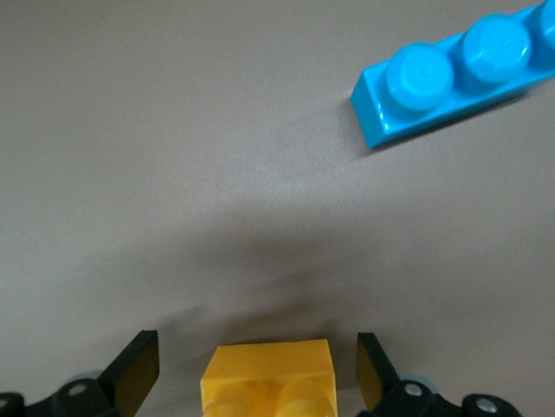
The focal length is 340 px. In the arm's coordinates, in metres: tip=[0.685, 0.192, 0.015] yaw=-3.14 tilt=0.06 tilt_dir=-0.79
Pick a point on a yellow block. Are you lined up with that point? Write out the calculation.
Yellow block: pixel (261, 380)
Spot straight below the gripper: (263, 320)
Offset right in the picture ≈ 0.002 m
Offset up in the picture ≈ -0.016 m
Picture right, in the arm's axes = (cos(yaw), sin(yaw)) = (cos(-3.14), sin(-3.14)) = (-1.000, -0.002)
Picture up, in the arm's axes = (-sin(yaw), cos(yaw)) = (0.002, -1.000)
Move = offset right × picture right + offset up × picture up = 0.002 × (-1.000, -0.002) + (-0.016) × (0.002, -1.000) = (-0.002, 0.016) m
Goal = tip + move = (0.685, 0.192) + (-0.002, 0.016) = (0.683, 0.208) m
Length of the move = √((-0.002)² + 0.016²) = 0.016 m
Lined up (within 0.02 m)? 0.016 < 0.02, so yes
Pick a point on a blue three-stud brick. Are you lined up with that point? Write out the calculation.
Blue three-stud brick: pixel (428, 86)
Spot straight below the gripper: (263, 320)
Offset right in the picture ≈ 0.072 m
Offset up in the picture ≈ 0.111 m
Picture right, in the arm's axes = (cos(yaw), sin(yaw)) = (cos(-3.14), sin(-3.14)) = (-1.000, -0.002)
Picture up, in the arm's axes = (-sin(yaw), cos(yaw)) = (0.002, -1.000)
Move = offset right × picture right + offset up × picture up = 0.072 × (-1.000, -0.002) + 0.111 × (0.002, -1.000) = (-0.072, -0.111) m
Goal = tip + move = (0.685, 0.192) + (-0.072, -0.111) = (0.613, 0.081) m
Length of the move = √((-0.072)² + (-0.111)²) = 0.132 m
Lined up (within 0.02 m)? 0.132 ≥ 0.02, so no
